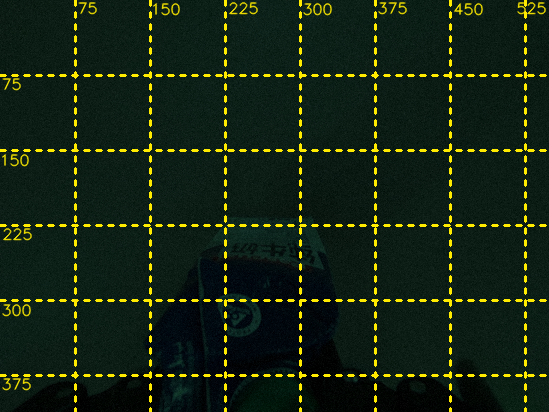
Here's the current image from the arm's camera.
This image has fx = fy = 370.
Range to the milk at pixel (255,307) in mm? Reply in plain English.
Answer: I'd estimate 140 millimeters.
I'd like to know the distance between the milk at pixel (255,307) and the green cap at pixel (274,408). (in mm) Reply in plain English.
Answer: Close to 35 millimeters.
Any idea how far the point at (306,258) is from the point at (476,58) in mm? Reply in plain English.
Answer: About 276 millimeters, straight-line.
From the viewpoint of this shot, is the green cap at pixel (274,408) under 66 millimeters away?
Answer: no
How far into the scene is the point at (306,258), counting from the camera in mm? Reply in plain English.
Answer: Maybe 186 millimeters.
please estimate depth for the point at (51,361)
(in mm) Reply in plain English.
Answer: Looks like 390 millimeters.
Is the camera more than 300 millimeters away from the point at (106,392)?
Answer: no
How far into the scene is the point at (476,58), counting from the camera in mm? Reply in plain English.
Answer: Close to 333 millimeters.
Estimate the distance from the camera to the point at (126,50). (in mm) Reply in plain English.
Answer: About 325 millimeters from the camera.
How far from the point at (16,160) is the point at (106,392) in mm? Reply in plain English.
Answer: 312 millimeters or so.
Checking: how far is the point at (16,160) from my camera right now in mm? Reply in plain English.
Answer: It's roughly 344 millimeters from the lens.
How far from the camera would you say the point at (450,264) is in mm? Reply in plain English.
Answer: It's roughly 378 millimeters from the lens.
